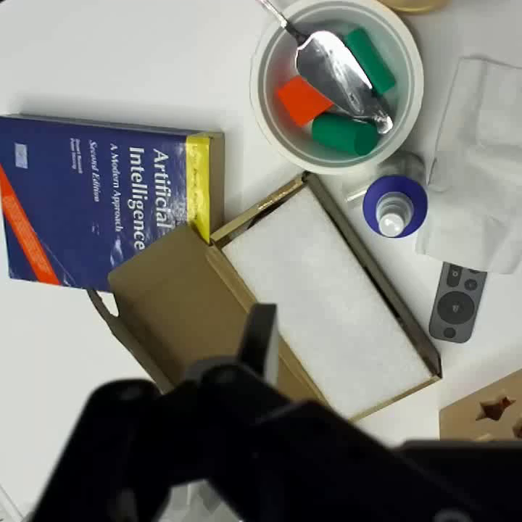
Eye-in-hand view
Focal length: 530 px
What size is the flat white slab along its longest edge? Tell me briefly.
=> Looks like 236 mm.
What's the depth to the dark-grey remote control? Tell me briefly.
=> Roughly 570 mm.
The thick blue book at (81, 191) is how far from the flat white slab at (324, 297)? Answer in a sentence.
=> It's about 282 mm.
